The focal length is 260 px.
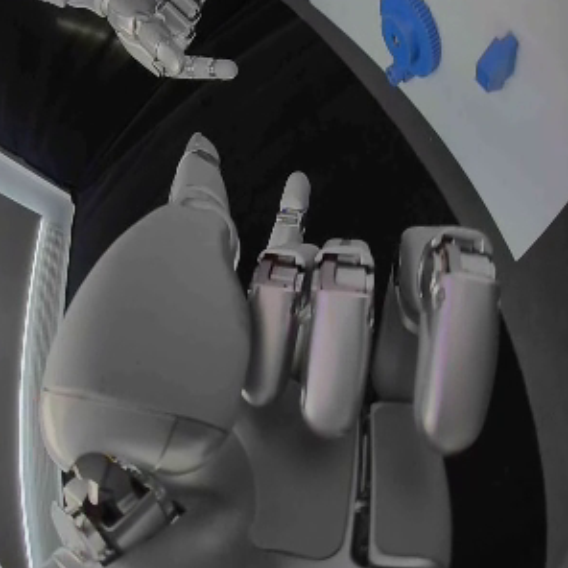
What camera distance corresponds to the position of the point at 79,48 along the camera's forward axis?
0.659 meters

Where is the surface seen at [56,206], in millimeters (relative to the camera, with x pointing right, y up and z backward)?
(-1427, 340, -1196)

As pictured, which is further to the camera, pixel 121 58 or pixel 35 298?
pixel 35 298

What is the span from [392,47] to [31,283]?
1742 millimetres

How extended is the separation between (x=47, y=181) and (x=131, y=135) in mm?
800

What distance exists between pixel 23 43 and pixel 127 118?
23.96 inches

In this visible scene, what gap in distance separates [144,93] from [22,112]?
0.755 metres

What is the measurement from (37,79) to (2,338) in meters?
1.126

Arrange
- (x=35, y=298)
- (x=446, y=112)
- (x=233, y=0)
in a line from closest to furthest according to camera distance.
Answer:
1. (x=446, y=112)
2. (x=233, y=0)
3. (x=35, y=298)

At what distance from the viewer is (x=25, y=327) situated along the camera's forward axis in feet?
3.181

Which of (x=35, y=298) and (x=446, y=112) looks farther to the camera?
(x=35, y=298)

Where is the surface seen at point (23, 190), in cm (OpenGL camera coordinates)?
(-158.8, 38.9, -102.2)

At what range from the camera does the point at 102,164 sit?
1.158 m

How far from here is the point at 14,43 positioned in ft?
1.600

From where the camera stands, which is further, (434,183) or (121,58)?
(121,58)

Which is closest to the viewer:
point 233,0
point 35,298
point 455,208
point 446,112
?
point 446,112

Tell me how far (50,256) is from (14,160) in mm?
604

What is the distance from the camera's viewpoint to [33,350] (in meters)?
0.984

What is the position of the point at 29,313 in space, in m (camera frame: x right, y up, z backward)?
(-1.373, -0.219, -0.998)

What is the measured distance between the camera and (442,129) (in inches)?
7.77

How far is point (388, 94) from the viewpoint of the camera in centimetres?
28.2

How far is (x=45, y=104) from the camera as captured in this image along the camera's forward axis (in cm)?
78.4

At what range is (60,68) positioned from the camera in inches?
26.90
